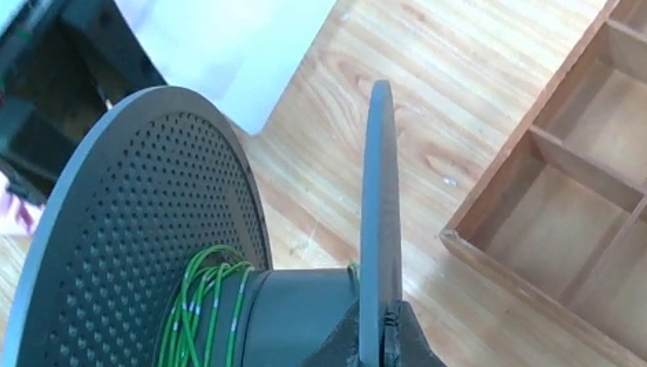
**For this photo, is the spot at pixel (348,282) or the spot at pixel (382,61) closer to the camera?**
spot at pixel (348,282)

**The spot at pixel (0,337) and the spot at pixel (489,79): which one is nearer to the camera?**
spot at pixel (489,79)

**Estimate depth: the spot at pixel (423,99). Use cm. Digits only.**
43.9

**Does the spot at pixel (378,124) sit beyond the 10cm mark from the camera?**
yep

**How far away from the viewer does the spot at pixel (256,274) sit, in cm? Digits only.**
18.3

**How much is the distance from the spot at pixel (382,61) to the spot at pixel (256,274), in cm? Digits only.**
31.0

